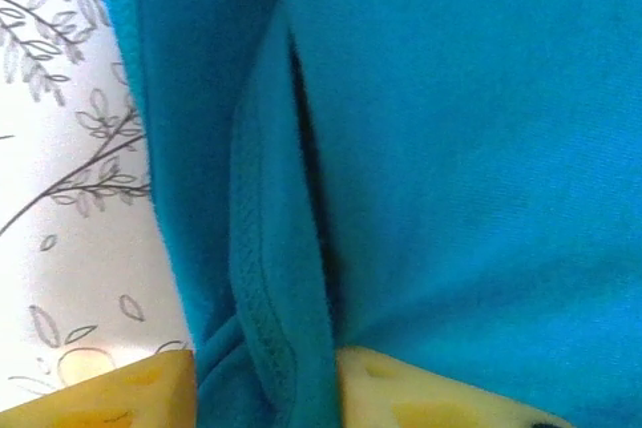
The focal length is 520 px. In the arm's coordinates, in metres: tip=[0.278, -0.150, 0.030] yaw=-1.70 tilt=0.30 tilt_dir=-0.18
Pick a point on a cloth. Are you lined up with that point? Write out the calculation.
Cloth: pixel (473, 17)
Spot straight below the gripper: (261, 373)
Offset right in the picture ≈ 0.040 m
Offset up in the picture ≈ 0.064 m
Picture right, in the arm's axes = (cos(yaw), sin(yaw)) = (cos(-1.70), sin(-1.70)) = (-0.129, -0.992)
Picture up, in the arm's axes = (-sin(yaw), cos(yaw)) = (0.992, -0.129)
Move = offset right × picture right + offset up × picture up = 0.040 × (-0.129, -0.992) + 0.064 × (0.992, -0.129) = (0.058, -0.048) m
Goal = tip + move = (0.278, -0.150) + (0.058, -0.048) = (0.336, -0.198) m
Length of the move = √(0.058² + (-0.048)²) = 0.075 m
Lined up (within 0.02 m)? 0.075 ≥ 0.02, so no
